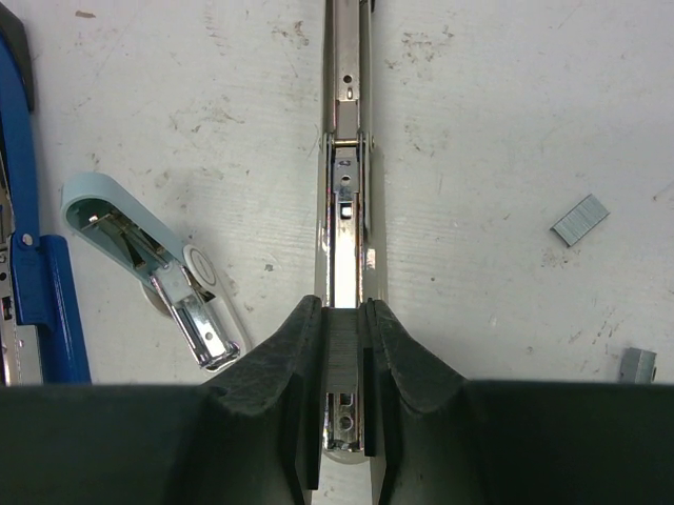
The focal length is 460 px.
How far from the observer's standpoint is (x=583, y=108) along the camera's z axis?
0.223 metres

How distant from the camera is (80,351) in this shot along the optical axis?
23.8cm

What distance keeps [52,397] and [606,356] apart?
0.230 meters

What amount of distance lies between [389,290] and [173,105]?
0.506ft

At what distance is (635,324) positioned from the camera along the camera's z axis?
0.207m

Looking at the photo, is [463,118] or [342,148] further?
[463,118]

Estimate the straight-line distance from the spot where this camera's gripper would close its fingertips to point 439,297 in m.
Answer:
0.086

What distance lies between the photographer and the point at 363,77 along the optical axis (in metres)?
0.220

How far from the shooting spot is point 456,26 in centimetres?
23.7

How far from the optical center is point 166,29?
0.846ft

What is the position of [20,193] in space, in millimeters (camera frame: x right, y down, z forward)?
(-160, -30, 235)

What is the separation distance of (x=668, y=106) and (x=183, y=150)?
9.77 inches

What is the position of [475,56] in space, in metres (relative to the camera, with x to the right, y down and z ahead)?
(0.072, -0.102, 0.233)

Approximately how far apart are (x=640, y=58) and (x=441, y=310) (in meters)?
0.162

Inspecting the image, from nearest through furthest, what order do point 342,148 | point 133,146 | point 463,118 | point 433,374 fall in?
point 433,374 → point 342,148 → point 463,118 → point 133,146

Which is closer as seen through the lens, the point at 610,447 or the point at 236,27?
the point at 610,447

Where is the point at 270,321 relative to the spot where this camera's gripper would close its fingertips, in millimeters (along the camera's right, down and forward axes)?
(-35, 16, 81)

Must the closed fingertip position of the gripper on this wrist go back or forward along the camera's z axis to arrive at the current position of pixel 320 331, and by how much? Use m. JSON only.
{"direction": "back", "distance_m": 0.023}

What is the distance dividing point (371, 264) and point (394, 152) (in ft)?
0.207

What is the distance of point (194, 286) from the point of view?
0.217 m

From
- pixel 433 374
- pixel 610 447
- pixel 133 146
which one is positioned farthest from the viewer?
pixel 133 146

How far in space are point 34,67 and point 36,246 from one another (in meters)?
0.110

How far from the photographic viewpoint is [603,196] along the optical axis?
0.710 ft

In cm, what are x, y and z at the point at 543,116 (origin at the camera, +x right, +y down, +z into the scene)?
(10.4, -6.9, 22.5)

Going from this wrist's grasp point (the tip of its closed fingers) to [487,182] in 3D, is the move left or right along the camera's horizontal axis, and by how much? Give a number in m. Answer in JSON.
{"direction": "right", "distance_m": 0.072}

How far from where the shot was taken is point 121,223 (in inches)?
7.43

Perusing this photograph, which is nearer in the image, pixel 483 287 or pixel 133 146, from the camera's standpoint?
pixel 483 287
